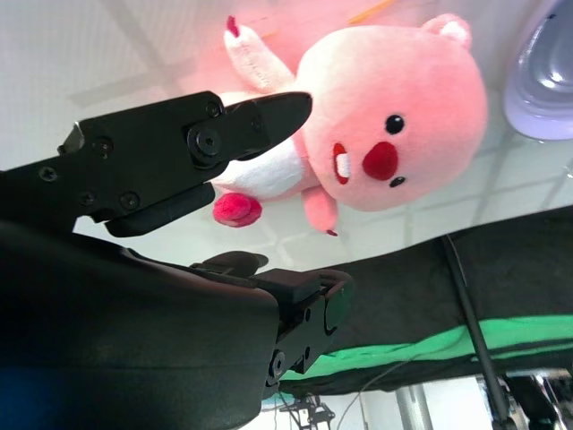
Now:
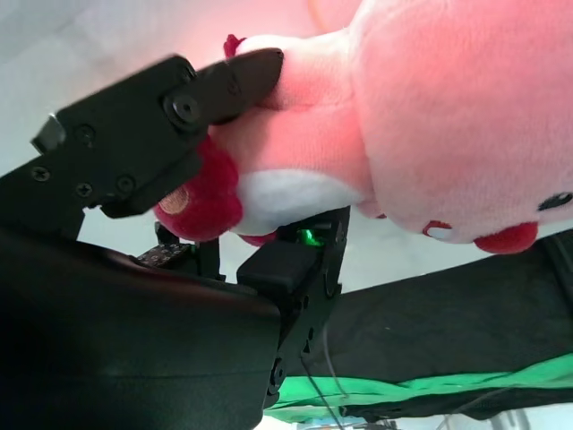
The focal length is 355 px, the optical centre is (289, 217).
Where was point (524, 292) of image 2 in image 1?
[426, 282]
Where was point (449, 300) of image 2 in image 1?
[372, 286]
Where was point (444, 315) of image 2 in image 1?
[367, 298]
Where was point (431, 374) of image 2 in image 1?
[354, 345]
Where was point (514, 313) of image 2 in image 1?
[418, 297]
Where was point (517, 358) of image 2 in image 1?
[418, 332]
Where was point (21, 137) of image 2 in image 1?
hidden
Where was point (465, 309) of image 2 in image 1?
[383, 294]
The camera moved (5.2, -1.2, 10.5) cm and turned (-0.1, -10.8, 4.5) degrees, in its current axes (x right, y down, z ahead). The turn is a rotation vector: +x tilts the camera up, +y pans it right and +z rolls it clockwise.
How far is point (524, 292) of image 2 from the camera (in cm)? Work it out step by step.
In image 1: (426, 282)
Lens distortion: small
With the camera's turn undone = (426, 282) rotated by (0.1, 10.8, -4.5) degrees = (515, 273)
Parallax in y = 273 - 292 = -19 px
Pixels from centre = 273 - 217 = 56 px
Depth = (focal length × move down - pixels from centre × move ahead) / parallax = (355 × (-1.2) - 56 × 10.5) / (-19) = (-426 - 588) / (-19) = -1014 / (-19) = 53.4 cm
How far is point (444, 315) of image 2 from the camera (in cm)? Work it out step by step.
In image 1: (367, 298)
Lens distortion: small
With the camera's turn undone = (367, 298) rotated by (0.1, 10.8, -4.5) degrees = (448, 293)
Parallax in y = 293 - 315 = -22 px
Pixels from centre = 293 - 217 = 76 px
Depth = (focal length × move down - pixels from centre × move ahead) / parallax = (355 × (-1.2) - 76 × 10.5) / (-22) = (-426 - 798) / (-22) = -1224 / (-22) = 55.6 cm
